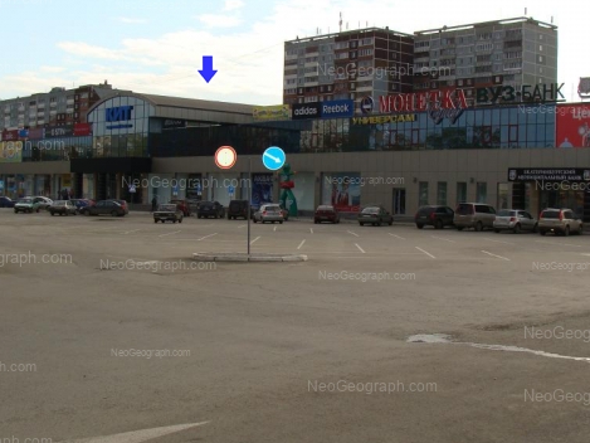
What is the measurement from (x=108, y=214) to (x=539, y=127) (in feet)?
121

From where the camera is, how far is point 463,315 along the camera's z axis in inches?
524

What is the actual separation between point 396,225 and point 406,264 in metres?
32.9

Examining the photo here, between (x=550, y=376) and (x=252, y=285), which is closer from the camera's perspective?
(x=550, y=376)

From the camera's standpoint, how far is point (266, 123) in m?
78.4

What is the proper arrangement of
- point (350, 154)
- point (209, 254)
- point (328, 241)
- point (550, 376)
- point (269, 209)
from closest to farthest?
point (550, 376) → point (209, 254) → point (328, 241) → point (269, 209) → point (350, 154)

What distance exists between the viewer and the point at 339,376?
8.51m

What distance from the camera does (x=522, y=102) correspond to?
60260mm

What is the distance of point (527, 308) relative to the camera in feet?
46.8

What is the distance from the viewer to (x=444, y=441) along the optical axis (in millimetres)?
6287

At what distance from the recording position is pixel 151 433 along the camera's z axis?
6373 mm

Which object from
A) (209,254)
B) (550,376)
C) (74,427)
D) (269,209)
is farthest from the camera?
(269,209)

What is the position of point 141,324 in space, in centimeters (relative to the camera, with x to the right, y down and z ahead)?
(-243, 162, 1197)

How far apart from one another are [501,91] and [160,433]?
58.5 m

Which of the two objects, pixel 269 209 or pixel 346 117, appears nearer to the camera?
pixel 269 209

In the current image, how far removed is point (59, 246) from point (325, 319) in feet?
60.6

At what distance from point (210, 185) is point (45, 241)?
47.8 metres

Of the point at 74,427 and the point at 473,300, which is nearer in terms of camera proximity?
the point at 74,427

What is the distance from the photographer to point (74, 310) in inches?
524

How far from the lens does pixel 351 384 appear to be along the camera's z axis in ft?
26.7

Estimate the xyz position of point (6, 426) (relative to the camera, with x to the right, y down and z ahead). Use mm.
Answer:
(-2499, 1772, 6579)

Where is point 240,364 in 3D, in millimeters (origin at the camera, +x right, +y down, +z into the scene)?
(-650, 1713, 9112)

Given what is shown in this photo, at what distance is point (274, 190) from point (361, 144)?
1017cm
